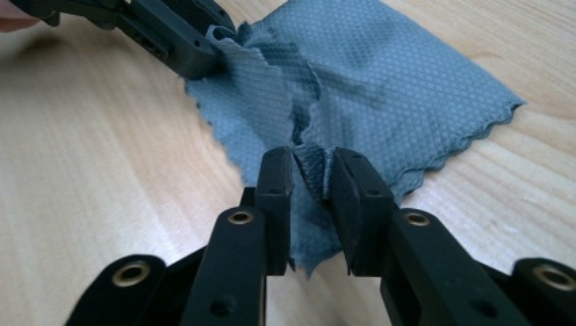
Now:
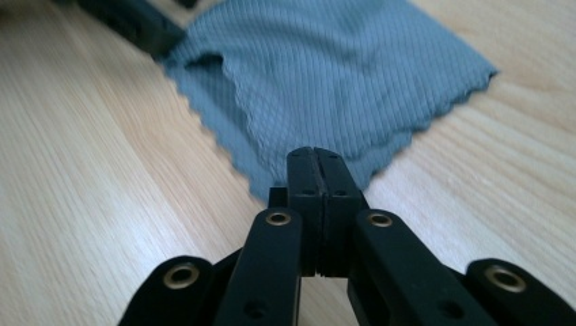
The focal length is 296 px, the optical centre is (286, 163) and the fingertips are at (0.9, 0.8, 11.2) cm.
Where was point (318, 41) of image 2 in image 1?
[325, 75]
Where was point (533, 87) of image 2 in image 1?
[566, 117]
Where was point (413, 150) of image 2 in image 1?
[426, 190]
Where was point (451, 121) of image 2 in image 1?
[469, 158]
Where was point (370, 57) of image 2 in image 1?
[378, 91]
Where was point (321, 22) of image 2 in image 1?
[328, 57]
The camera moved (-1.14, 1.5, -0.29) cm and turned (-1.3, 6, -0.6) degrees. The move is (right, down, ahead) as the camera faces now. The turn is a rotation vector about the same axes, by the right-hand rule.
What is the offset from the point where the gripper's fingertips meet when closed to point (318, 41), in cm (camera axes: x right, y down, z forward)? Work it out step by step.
Match in image 1: (325, 75)
Lens distortion: small
Corrected for the turn = (325, 75) rotated by (1.3, -6, 0.6) degrees = (295, 69)
Parallax in y = 69 - 41 = 28 px
Pixels from centre = 69 - 163 = -94 px
Depth = (focal length * move down - pixels from centre * move ahead) / parallax = (296 * 1.5 - (-94) * (-0.29)) / 28 = (444 - 27.26) / 28 = 416.74 / 28 = 14.9 cm
Right of the camera = (x - centre x) * depth / focal length = (318 - 286) * 14.9 / 296 = 1.6 cm
Down from the camera = (y - centre y) * depth / focal length = (41 - 163) * 14.9 / 296 = -6.1 cm
From the fingertips = (right, down, depth) - fingertips = (1.6, -6.1, 14.9) - (0.9, 0.8, 11.2) = (0.7, -6.9, 3.7) cm
Would the fingertips close on that exact spot? no
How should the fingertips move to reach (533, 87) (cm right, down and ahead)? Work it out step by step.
Match in image 1: (566, 117)
Lens distortion: small
Corrected for the turn = (566, 117) rotated by (1.3, -6, 0.6) degrees = (514, 117)
Parallax in y = 117 - 87 = 30 px
Pixels from centre = 117 - 163 = -46 px
Depth = (focal length * move down - pixels from centre * move ahead) / parallax = (296 * 1.5 - (-46) * (-0.29)) / 30 = (444 - 13.34) / 30 = 430.66 / 30 = 14.4 cm
Right of the camera = (x - centre x) * depth / focal length = (533 - 286) * 14.4 / 296 = 12.0 cm
Down from the camera = (y - centre y) * depth / focal length = (87 - 163) * 14.4 / 296 = -3.7 cm
From the fingertips = (right, down, depth) - fingertips = (12.0, -3.7, 14.4) - (0.9, 0.8, 11.2) = (11.1, -4.5, 3.2) cm
Would the fingertips close on that exact spot? no
